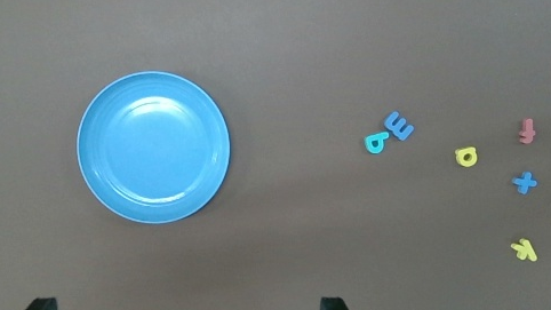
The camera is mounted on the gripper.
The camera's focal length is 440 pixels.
The blue plate near (152,134) width? A rough figure will do. Say it as you would aloud. eight inches
At what distance from the camera does the blue plate near (152,134) appear? A rough figure will do. Say it as you would aloud. twenty-three inches
